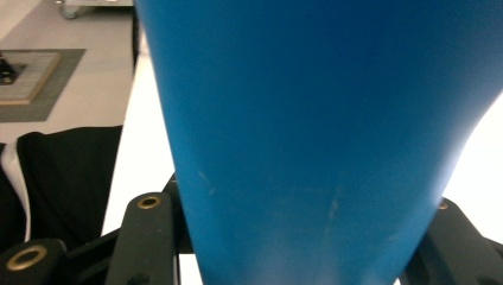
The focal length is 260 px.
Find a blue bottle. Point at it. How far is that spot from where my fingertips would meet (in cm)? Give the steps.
Where the fingertips would meet: at (271, 157), depth ≈ 11.2 cm
Blue bottle: at (314, 119), depth ≈ 4.0 cm
Ahead = object depth − fingertip depth = 4.0 − 11.2 = -7.2 cm
Right of the fingertips ≈ 0.1 cm
Down from the fingertips ≈ -1.0 cm
Distance = √(ahead² + right² + down²) = √((-7.2)² + 0.1² + (-1.0)²) = 7.3 cm
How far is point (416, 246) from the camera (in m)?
0.067
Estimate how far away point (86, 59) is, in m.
1.467
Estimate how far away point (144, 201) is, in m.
0.079
